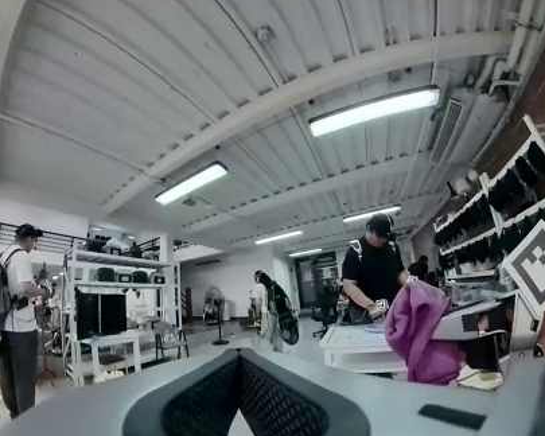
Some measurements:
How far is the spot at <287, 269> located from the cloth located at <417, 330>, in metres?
5.564
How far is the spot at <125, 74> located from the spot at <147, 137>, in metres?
0.809
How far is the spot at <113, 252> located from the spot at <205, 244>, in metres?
2.504
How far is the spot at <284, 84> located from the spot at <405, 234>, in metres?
6.065
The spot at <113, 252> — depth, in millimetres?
2581
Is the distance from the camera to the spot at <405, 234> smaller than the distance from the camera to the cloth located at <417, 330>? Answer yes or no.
No
